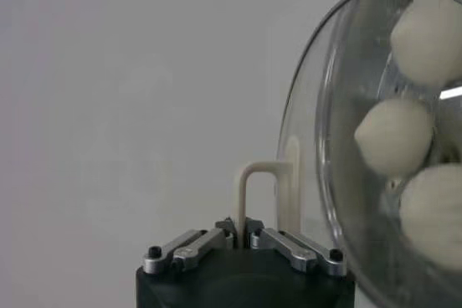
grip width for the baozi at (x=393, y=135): 6.0 cm
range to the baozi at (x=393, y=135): 24.3 cm
